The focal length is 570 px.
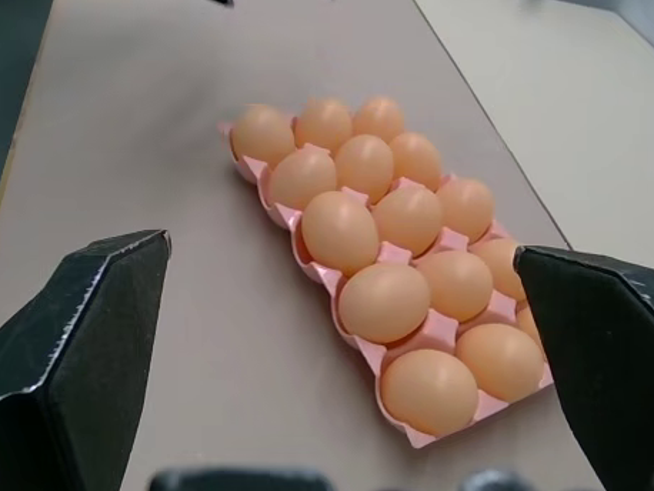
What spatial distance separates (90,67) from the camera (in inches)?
15.72

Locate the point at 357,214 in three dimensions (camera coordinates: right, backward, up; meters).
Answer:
(0.016, -0.303, 0.017)

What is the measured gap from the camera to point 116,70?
1.332 feet

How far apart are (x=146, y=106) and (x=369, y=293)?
0.223 metres

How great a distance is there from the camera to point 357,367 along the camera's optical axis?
0.300 meters

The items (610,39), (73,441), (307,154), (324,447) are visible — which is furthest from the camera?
(610,39)

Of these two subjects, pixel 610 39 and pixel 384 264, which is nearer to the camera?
pixel 384 264

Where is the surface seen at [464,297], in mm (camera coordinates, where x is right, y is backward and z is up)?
(72, -299, -27)

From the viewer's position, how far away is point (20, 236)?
28.6 centimetres

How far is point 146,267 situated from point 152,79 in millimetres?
362

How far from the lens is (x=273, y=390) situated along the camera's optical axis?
276mm

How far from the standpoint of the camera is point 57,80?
0.379 m

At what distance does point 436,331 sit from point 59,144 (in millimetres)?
249

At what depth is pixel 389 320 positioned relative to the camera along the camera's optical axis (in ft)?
0.887

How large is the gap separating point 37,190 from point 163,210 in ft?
0.229

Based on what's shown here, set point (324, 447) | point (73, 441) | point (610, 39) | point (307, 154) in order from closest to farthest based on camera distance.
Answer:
point (73, 441)
point (324, 447)
point (307, 154)
point (610, 39)

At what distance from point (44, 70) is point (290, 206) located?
0.213 m

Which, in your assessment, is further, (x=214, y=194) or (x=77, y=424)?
(x=214, y=194)

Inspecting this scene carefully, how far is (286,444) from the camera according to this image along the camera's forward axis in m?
0.259

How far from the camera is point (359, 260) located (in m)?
0.297

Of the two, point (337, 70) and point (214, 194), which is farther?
point (337, 70)

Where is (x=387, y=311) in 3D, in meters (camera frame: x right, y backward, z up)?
(0.029, -0.270, -0.031)
